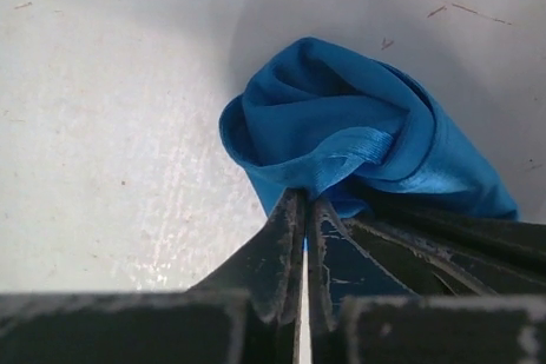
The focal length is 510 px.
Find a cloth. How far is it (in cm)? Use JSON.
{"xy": [334, 125], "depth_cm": 14.6}
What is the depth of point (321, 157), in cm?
14.0
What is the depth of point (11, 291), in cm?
20.1
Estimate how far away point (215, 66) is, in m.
0.17
